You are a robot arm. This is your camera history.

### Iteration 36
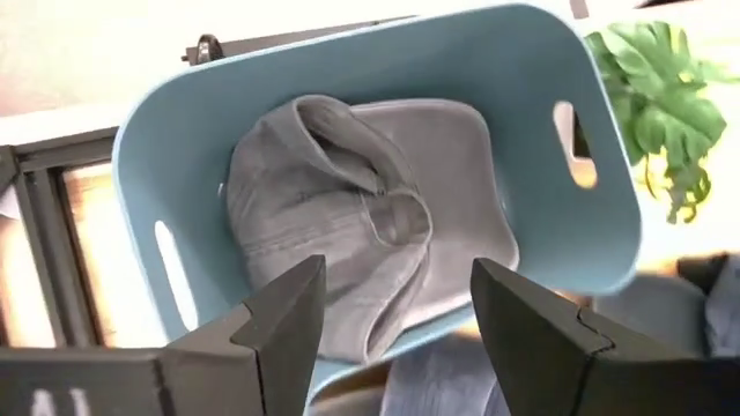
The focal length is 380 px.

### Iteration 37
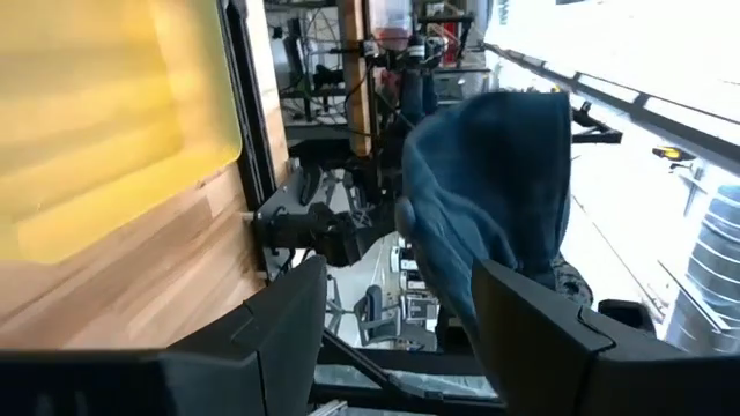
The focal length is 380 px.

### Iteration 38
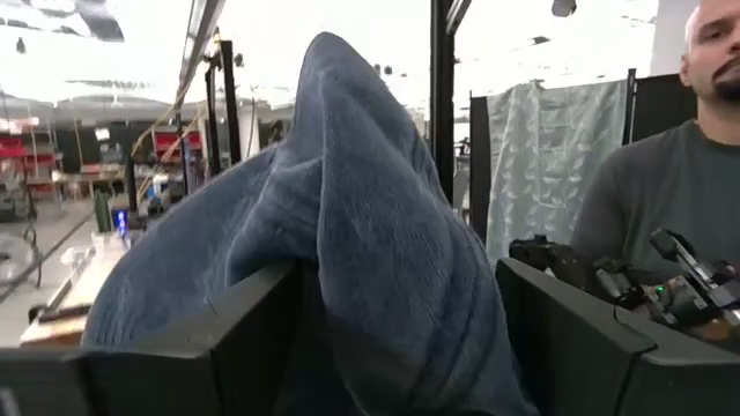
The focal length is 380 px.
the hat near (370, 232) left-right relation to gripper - Left.
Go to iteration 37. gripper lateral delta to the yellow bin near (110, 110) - 24.5 centimeters to the left.
